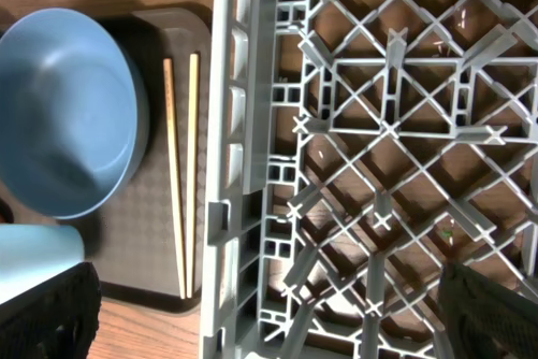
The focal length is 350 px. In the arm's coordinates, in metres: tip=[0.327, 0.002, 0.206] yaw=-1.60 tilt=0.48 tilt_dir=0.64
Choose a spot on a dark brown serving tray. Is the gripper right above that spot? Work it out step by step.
Dark brown serving tray: pixel (126, 230)
Where the gripper would land: (341, 191)
Error right in the image ≈ -0.229 m
Error up in the image ≈ -0.054 m
Image right, in the arm's axes = (cos(yaw), sin(yaw)) = (cos(-1.60), sin(-1.60)) = (-0.029, -1.000)
Image up, in the arm's axes = (-sin(yaw), cos(yaw)) = (1.000, -0.029)
Move = error right · image right + error up · image up = -0.229 · (-0.029, -1.000) + (-0.054) · (1.000, -0.029) = (-0.047, 0.231) m
Goal = tip + move = (0.327, 0.002) + (-0.047, 0.231) = (0.280, 0.233) m
Distance to move = √((-0.047)² + 0.231²) = 0.236 m
Lined up (within 0.02 m)? 0.236 ≥ 0.02, so no
